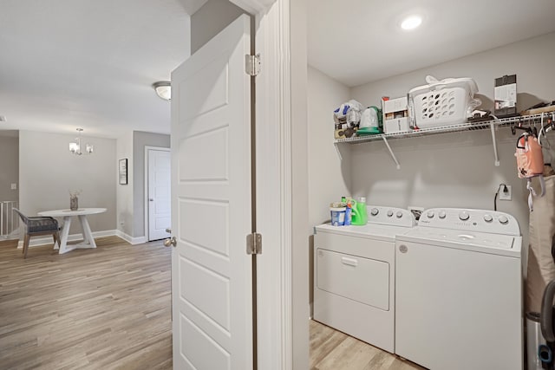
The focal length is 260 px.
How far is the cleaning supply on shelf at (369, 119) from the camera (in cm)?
233.8
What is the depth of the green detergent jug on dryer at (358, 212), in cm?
237.1
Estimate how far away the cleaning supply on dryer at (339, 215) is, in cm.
230.5
